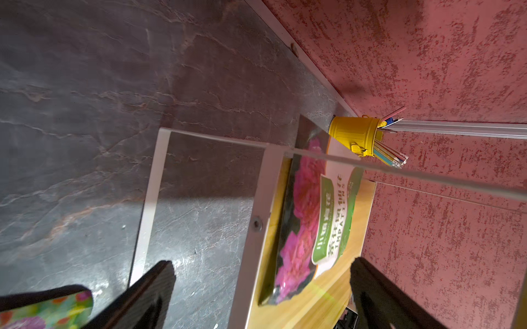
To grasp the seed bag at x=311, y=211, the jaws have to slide right.
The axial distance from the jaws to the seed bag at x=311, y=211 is 2.7 centimetres.
